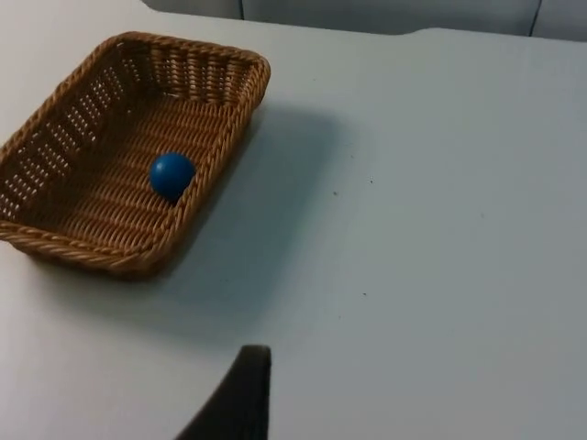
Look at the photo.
viewer distance to the point at (165, 203): 0.502 meters.
depth to the point at (160, 214): 0.492 meters.
farther from viewpoint the point at (527, 203) vs the point at (232, 84): The point at (232, 84).
the point at (313, 198) z distance from camera: 0.514 meters.
